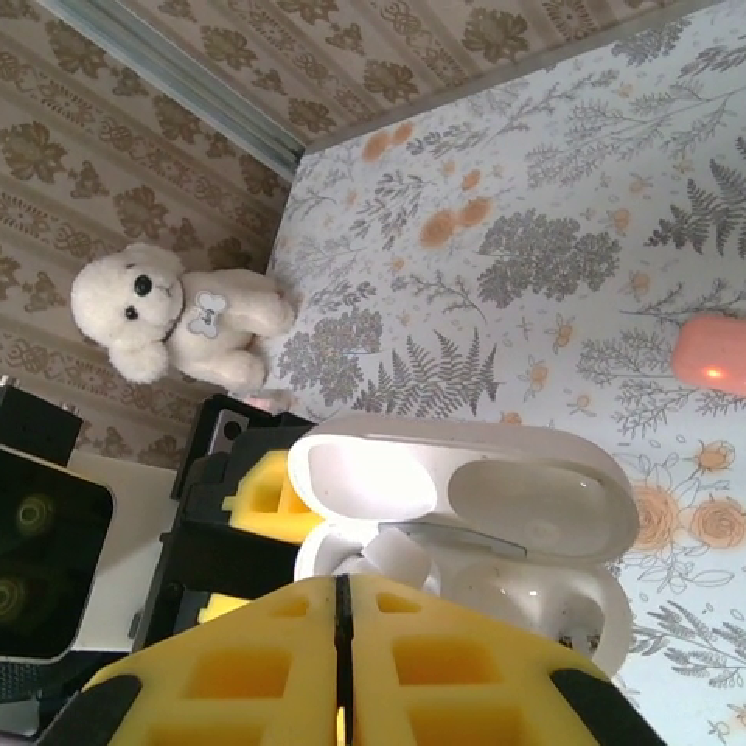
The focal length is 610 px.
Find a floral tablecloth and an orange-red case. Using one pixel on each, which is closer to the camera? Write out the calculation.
Floral tablecloth: at (578, 201), depth ≈ 48.5 cm
Orange-red case: at (734, 353), depth ≈ 34.7 cm
Compare the depths: 34.7 < 48.5
Closer: orange-red case
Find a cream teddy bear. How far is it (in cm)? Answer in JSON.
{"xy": [176, 317], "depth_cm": 65.5}
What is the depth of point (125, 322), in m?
0.636
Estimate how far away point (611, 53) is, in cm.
51.1
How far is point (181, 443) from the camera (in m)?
0.790
